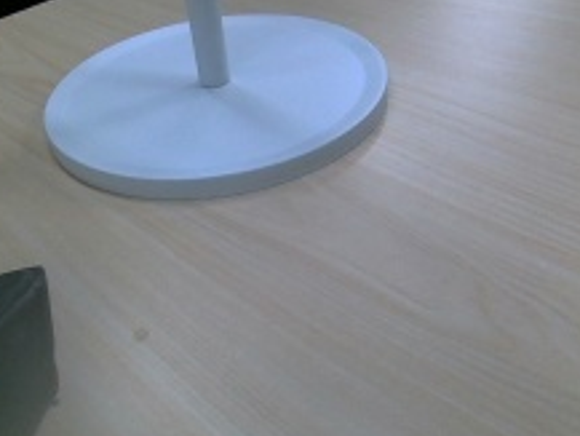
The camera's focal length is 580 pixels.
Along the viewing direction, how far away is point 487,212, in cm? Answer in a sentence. Point 487,212 sits 26.2 cm from the camera.
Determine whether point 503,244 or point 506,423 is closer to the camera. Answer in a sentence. When point 503,244 and point 506,423 are compared by distance to the camera, the closer is point 506,423.
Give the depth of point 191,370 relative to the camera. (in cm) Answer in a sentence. Looking through the camera, point 191,370 is about 20.6 cm away.
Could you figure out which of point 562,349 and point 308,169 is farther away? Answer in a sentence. Of point 562,349 and point 308,169, the one with the larger depth is point 308,169.
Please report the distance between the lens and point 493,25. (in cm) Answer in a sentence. Point 493,25 sits 41.8 cm from the camera.
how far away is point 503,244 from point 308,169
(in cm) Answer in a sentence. The distance of point 308,169 from point 503,244 is about 10.0 cm.
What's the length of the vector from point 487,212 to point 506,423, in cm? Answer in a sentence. The distance of point 487,212 from point 506,423 is about 10.6 cm.
